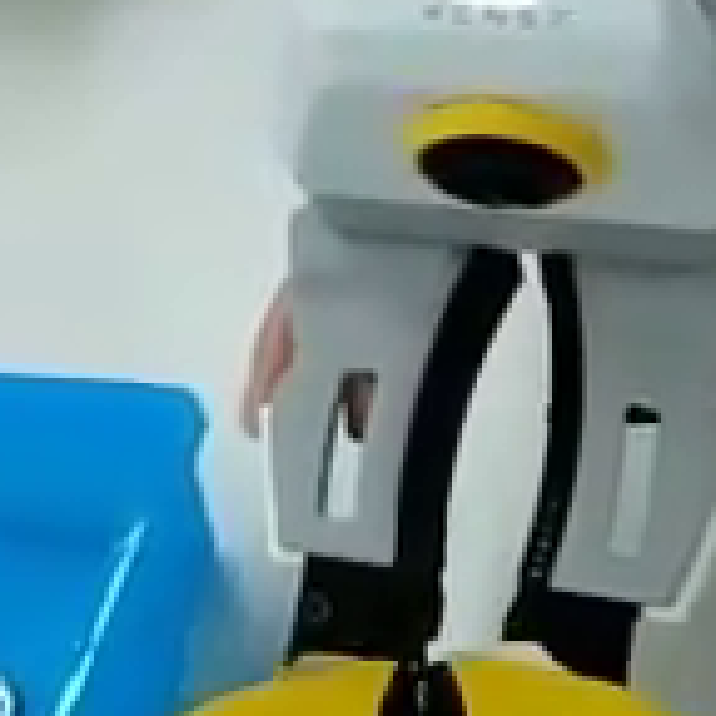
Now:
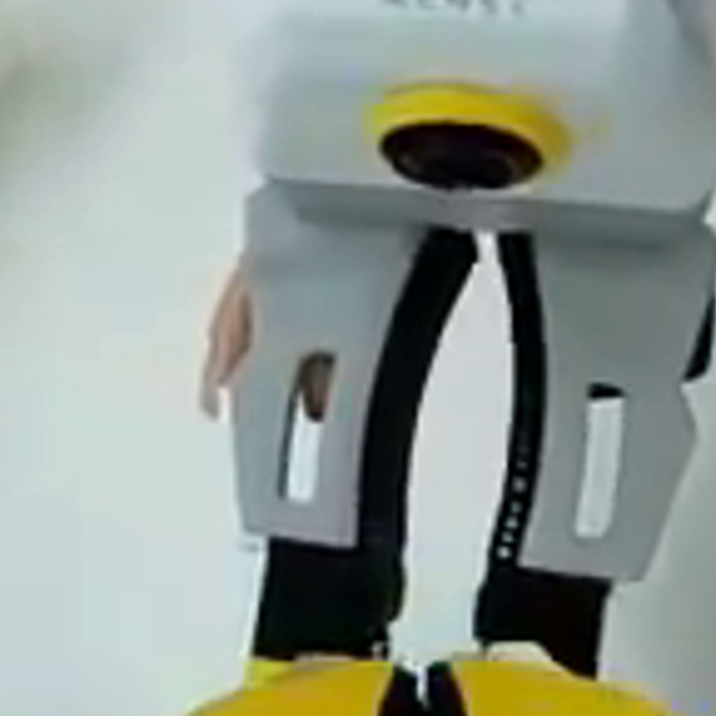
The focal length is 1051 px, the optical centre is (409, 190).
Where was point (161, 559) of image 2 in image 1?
[199, 307]
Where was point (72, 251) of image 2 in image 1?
[172, 68]
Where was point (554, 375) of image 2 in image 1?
moved
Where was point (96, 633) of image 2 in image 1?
[123, 358]
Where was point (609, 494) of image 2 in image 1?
moved
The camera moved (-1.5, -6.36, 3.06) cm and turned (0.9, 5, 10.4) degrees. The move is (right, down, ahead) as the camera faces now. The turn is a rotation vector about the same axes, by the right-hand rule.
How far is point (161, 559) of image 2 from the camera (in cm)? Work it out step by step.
In image 1: (199, 307)
Lens distortion: too large to triangulate
Estimated depth ≈ 34.7 cm
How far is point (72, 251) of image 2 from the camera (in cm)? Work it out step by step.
In image 1: (172, 68)
Lens distortion: too large to triangulate
Estimated depth ≈ 54.7 cm
